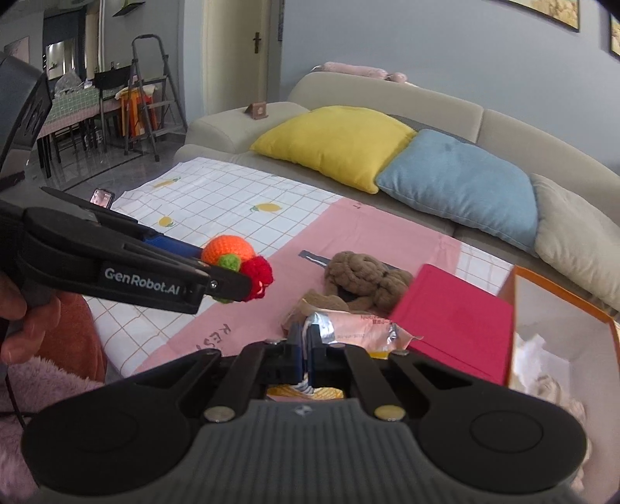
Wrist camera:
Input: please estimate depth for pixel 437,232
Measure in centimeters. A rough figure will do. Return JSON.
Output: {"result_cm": 57}
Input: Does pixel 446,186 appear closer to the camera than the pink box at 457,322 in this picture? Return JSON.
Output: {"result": false}
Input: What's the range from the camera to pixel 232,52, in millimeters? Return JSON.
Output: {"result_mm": 2220}
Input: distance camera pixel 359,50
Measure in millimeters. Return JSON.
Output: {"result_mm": 1253}
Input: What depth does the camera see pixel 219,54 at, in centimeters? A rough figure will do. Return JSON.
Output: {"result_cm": 210}
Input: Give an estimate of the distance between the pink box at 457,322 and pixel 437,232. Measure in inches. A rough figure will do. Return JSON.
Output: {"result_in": 15}
